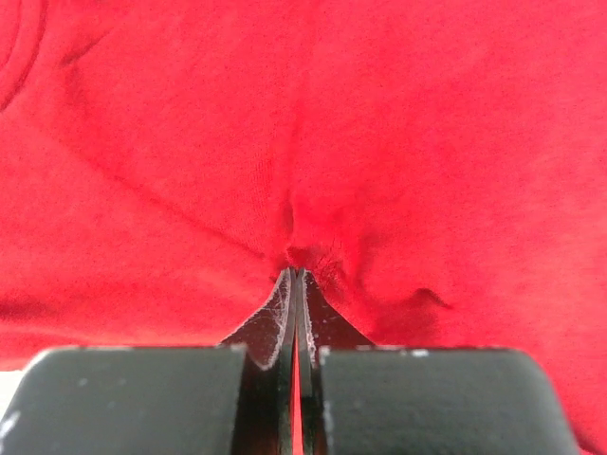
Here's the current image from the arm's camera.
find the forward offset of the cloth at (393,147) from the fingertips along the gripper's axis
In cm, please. About 3.3 centimeters.
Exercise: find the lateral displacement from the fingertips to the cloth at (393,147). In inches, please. 1.4 inches to the right.
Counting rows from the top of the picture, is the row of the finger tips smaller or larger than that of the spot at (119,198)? Larger.
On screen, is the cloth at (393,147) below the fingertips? No.
